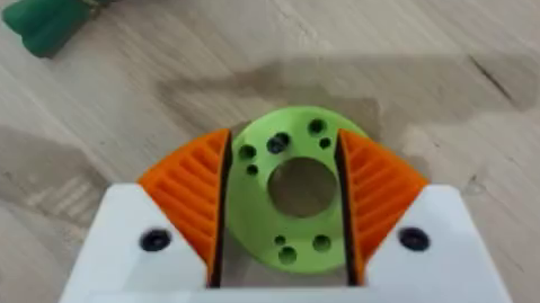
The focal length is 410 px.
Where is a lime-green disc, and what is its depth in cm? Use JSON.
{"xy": [295, 243], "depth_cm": 22.1}
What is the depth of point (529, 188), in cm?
22.4
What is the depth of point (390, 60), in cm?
22.3
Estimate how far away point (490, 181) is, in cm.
22.5
